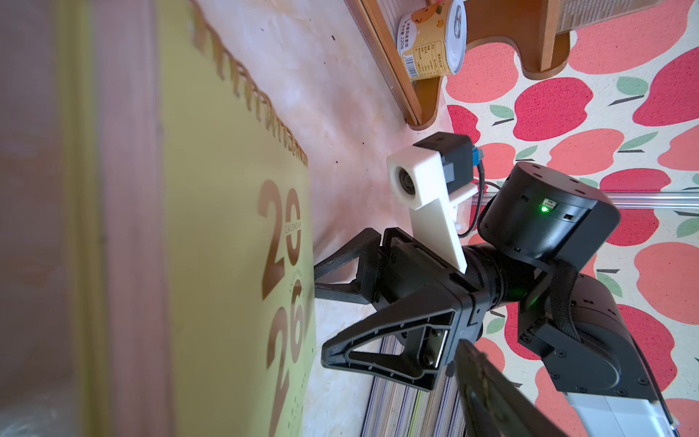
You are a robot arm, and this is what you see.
[request] Please report the distance between the lens and point (475, 327). Give it in cm.
[reply] About 15.3 cm.
[request] Estimate how far from the lens point (432, 283) is. Give it in cm.
[reply] 15.4 cm, roughly.
[request] How far is point (560, 318) from where the picture was taken in cm?
[reply] It's about 16.1 cm away.
[request] Estimate how far from the lens point (470, 345) is. Give it in cm.
[reply] It's roughly 8.5 cm from the lens.
[request] is point (531, 226) closer than 8 cm to the camera
[reply] nope
